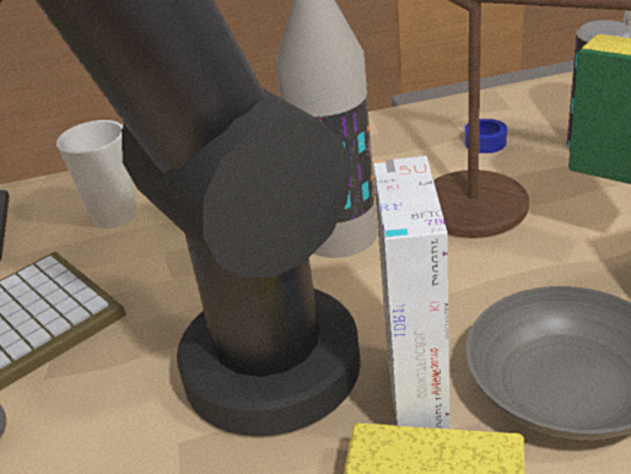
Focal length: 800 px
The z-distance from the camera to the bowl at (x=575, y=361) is 61 centimetres.
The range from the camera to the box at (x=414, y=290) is 48 centimetres.
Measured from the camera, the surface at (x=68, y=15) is 41 centimetres away.
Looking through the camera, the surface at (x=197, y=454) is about 58 centimetres away.
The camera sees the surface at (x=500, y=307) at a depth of 63 centimetres.
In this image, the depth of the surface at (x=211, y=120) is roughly 46 centimetres.
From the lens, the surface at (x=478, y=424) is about 58 centimetres away.
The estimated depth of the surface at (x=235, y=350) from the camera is 58 centimetres.
